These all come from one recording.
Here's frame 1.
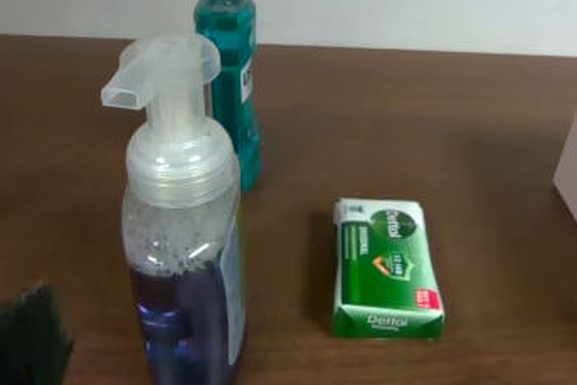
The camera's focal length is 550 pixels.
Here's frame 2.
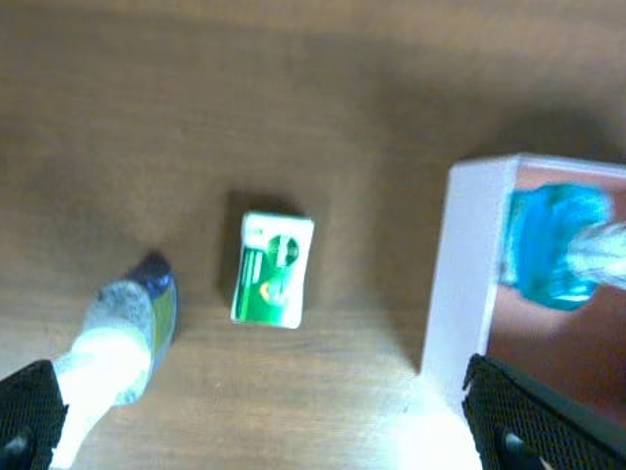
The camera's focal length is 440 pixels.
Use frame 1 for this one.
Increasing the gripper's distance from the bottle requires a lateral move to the right.
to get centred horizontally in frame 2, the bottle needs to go left.
